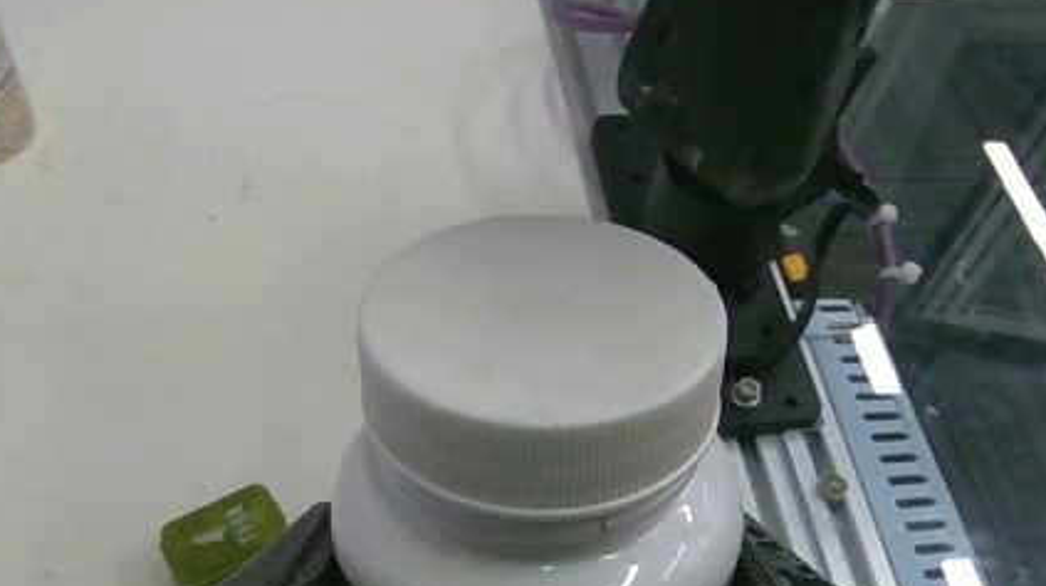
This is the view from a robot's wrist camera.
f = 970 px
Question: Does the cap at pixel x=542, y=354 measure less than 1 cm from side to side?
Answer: no

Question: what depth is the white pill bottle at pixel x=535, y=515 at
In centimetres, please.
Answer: 9.4 cm

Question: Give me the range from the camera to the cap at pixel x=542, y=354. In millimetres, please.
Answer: 96 mm

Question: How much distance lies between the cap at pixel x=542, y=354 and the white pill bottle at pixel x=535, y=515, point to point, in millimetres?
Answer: 16 mm

